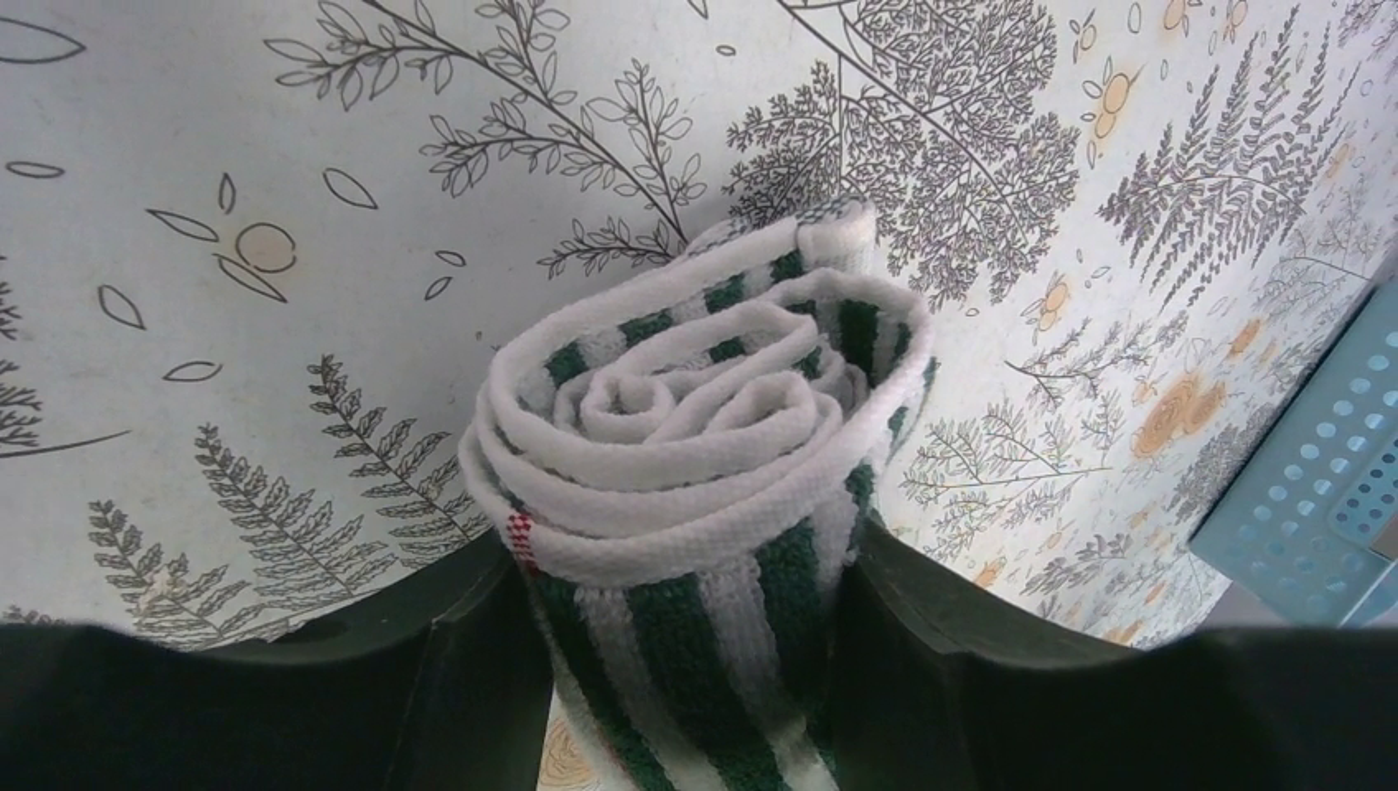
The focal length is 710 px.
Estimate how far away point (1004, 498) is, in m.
0.274
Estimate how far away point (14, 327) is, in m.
0.089
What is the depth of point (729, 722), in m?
0.107
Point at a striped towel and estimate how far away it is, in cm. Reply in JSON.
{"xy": [696, 411], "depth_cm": 10.6}
